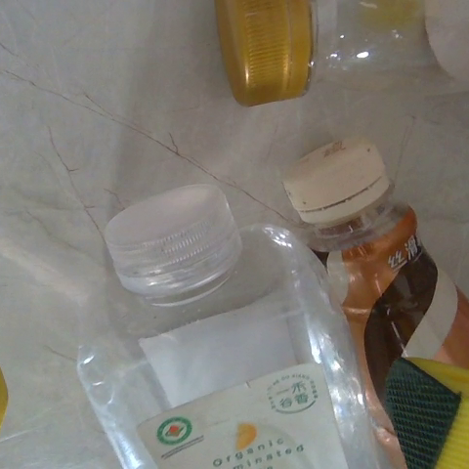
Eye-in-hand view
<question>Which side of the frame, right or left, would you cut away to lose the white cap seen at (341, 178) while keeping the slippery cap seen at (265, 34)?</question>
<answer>Right.</answer>
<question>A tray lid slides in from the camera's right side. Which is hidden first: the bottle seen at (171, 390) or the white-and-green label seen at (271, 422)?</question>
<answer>The white-and-green label.</answer>
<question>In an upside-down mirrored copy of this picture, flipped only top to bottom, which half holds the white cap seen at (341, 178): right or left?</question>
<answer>Right.</answer>
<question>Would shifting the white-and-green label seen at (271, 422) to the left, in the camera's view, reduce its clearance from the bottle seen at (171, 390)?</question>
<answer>Yes.</answer>
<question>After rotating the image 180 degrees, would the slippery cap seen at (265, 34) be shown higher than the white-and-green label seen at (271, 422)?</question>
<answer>No.</answer>
